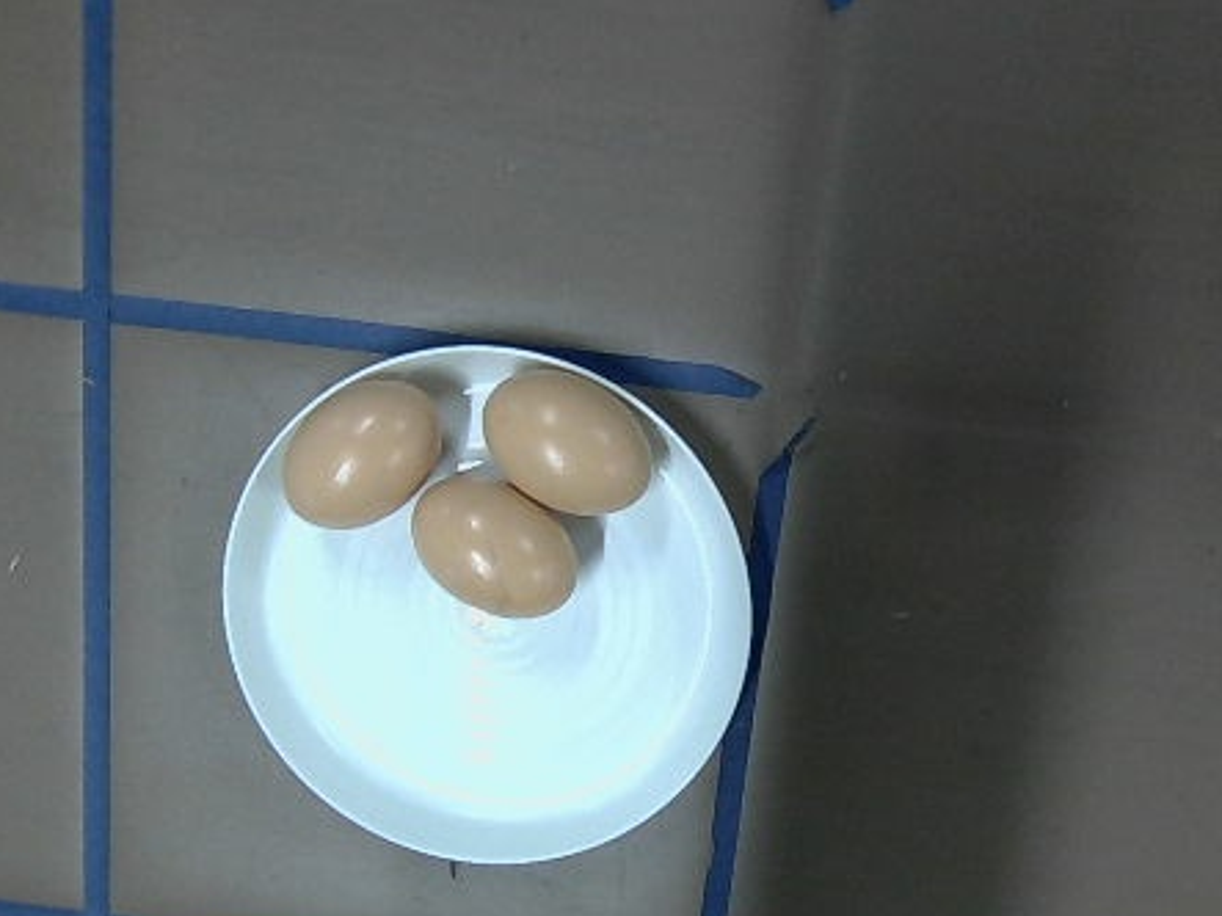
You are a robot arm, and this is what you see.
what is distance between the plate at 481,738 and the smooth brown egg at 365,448 about 118mm
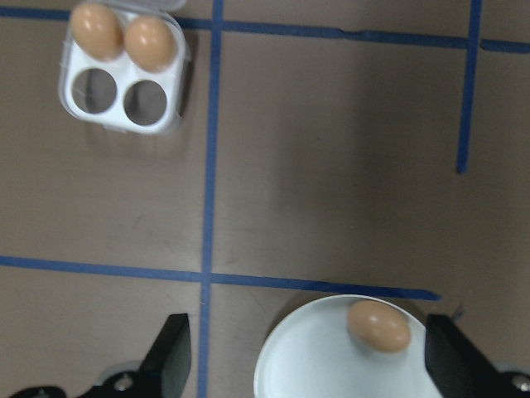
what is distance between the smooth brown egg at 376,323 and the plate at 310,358 about 80mm
